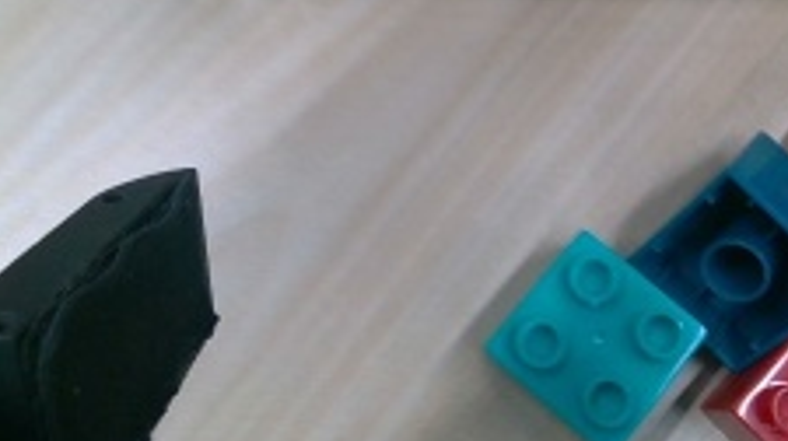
Input: Planning a pinch grasp on the small teal four-stud plastic brick near [597, 341]: how wide is it in cm? Digits only.
Output: 3.0
Input: Distance of the small teal four-stud plastic brick near [597, 341] from the lens in cm? Digits only.
Output: 14.6
